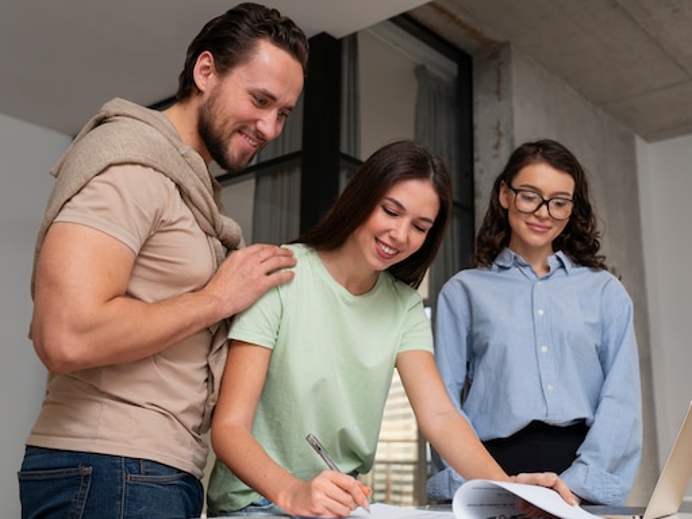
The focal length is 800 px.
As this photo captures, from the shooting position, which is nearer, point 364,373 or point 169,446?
point 169,446

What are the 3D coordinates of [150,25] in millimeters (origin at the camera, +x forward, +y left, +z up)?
(3468, 835, 1004)

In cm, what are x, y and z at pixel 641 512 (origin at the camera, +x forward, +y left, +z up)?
(125, -46, -40)

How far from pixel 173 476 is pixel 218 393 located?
0.16 metres

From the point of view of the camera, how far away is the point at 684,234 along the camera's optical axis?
5.43 meters

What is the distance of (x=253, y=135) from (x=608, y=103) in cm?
415

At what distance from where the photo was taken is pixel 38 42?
143 inches

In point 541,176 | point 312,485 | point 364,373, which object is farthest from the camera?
point 541,176

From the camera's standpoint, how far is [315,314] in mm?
1458

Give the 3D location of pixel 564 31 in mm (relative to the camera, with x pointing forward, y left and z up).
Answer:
(4317, -1179, 1230)

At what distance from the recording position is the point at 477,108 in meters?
4.44

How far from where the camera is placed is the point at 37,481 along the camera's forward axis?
120cm

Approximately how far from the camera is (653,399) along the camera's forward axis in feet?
16.7

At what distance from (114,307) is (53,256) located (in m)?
0.11

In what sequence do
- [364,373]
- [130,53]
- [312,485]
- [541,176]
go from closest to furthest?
[312,485] → [364,373] → [541,176] → [130,53]

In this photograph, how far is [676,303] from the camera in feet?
17.6

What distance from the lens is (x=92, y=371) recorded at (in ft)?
4.02

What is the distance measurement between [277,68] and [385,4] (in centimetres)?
206

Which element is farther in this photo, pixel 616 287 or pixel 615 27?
pixel 615 27

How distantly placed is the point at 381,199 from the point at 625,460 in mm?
909

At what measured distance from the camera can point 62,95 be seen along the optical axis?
13.8 feet

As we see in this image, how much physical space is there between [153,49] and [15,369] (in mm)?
1891

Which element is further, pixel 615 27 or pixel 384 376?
pixel 615 27
